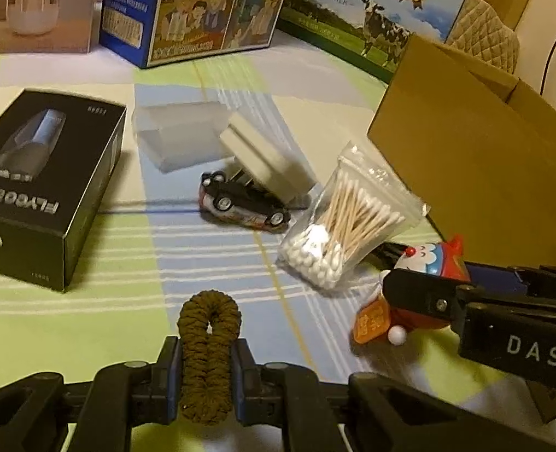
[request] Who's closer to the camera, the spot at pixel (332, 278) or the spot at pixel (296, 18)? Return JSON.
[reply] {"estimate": "spot at pixel (332, 278)"}
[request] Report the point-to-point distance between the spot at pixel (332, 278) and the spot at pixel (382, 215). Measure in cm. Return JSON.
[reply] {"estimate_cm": 5.7}
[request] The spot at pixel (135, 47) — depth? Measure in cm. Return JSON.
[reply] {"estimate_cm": 37.4}
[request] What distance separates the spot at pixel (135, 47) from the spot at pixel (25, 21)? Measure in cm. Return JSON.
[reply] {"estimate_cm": 12.3}
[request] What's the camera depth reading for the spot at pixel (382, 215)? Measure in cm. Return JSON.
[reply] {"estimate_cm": 26.5}
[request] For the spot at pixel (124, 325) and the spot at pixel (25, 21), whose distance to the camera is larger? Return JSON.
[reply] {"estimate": "spot at pixel (25, 21)"}
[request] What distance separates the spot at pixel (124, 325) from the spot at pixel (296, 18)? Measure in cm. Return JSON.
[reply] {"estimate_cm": 56.4}
